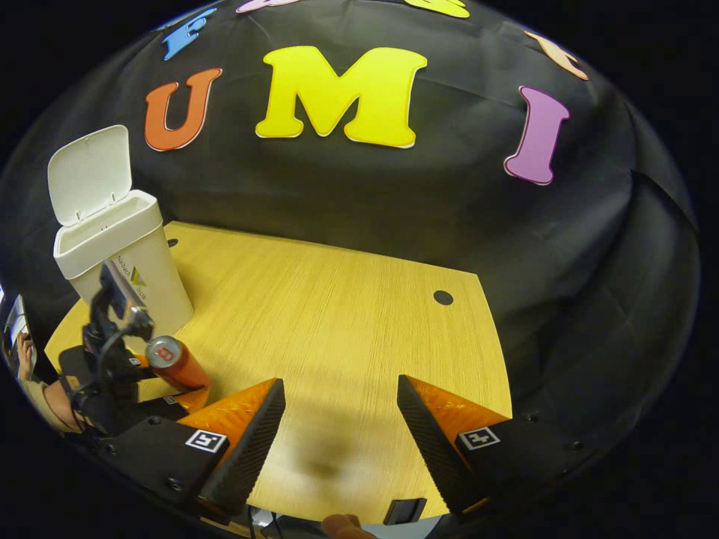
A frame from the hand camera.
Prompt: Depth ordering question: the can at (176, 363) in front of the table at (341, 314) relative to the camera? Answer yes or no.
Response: Yes

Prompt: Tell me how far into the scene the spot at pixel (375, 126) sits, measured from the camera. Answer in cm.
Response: 43.2 centimeters

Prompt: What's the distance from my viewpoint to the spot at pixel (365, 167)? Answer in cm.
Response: 50.6 centimeters

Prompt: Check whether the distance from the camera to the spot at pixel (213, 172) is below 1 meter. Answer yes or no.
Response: Yes

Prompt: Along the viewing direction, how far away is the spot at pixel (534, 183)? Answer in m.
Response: 0.446 meters

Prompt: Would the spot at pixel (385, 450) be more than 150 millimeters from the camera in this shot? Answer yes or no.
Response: Yes

